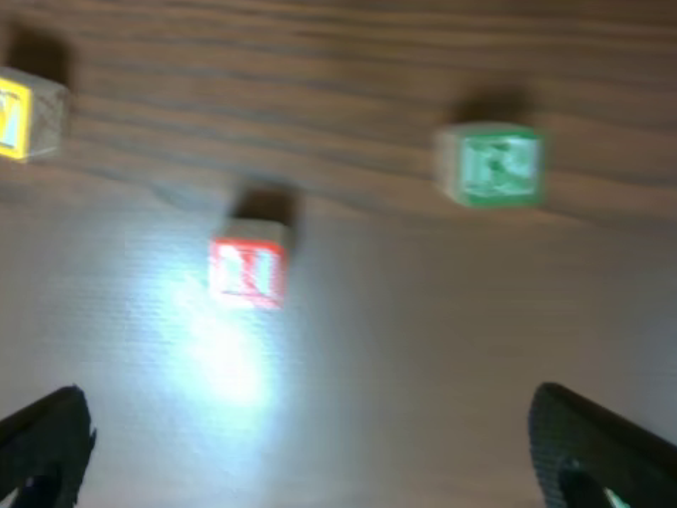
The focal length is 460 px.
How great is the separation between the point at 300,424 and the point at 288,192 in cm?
13.6

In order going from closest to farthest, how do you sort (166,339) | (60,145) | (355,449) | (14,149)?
1. (14,149)
2. (60,145)
3. (166,339)
4. (355,449)

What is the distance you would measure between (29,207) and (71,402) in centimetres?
16.9

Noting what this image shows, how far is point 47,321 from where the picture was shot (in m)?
0.233

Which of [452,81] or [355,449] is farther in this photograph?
[355,449]

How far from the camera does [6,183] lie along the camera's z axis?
0.207m

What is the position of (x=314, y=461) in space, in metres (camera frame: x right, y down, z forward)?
(-0.015, 0.124, 0.274)

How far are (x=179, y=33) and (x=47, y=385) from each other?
202mm

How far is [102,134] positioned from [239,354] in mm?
129

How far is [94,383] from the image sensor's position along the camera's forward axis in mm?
248

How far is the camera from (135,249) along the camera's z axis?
222mm

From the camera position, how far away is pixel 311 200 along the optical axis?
0.218m

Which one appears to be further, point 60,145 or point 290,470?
point 290,470

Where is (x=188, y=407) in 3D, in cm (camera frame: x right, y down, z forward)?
(-8.6, 8.8, 25.7)

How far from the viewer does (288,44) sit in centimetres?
19.4

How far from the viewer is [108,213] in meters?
0.214

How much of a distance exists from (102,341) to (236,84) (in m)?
0.152

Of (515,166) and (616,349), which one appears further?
(616,349)

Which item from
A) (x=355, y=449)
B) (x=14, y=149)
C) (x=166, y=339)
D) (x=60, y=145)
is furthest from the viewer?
(x=355, y=449)

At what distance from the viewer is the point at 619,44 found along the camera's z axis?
202mm

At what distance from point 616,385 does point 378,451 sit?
0.449 ft

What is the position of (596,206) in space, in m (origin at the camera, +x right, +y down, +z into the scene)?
(0.122, -0.023, 0.227)

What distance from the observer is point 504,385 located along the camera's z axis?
26.1cm
